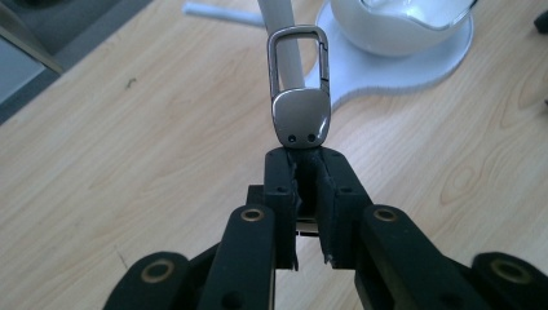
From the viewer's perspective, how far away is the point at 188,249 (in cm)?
28.0

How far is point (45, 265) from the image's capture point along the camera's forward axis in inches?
11.87

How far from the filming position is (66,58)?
133.3 centimetres

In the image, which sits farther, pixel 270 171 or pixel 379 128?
pixel 379 128

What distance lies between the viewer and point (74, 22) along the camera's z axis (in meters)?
1.415

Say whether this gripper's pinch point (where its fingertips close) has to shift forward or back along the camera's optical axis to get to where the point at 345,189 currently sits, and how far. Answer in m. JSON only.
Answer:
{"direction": "back", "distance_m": 0.032}

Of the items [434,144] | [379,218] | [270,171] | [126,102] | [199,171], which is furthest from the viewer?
[126,102]

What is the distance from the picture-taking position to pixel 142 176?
0.318 m

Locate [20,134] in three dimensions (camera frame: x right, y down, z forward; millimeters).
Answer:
(-340, -27, 372)

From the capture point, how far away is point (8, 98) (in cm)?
122.7

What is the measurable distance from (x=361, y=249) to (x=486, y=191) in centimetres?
24.0

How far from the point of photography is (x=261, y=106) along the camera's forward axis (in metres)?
0.321

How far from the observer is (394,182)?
266 mm

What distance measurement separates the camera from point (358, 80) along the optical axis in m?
0.296

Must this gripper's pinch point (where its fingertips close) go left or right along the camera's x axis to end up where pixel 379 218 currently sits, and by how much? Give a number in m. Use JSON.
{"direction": "right", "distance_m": 0.017}

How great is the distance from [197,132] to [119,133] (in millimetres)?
103

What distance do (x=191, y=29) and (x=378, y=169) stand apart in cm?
30.6

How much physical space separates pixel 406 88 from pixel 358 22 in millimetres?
87

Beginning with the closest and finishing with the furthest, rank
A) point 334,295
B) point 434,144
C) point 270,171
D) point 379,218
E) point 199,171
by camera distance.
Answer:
1. point 379,218
2. point 270,171
3. point 334,295
4. point 434,144
5. point 199,171

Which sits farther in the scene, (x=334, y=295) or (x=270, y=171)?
(x=334, y=295)

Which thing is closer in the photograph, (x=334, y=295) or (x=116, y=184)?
(x=334, y=295)

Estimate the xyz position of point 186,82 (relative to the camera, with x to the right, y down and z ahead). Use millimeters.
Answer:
(-110, -92, 353)

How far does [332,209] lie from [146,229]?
271 millimetres

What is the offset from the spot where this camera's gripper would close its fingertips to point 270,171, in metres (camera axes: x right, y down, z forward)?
(-0.011, -0.002, -0.021)

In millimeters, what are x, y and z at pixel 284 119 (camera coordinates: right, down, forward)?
(4, -13, 106)

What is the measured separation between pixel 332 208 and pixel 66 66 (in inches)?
64.80

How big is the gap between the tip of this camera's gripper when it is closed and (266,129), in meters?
0.200
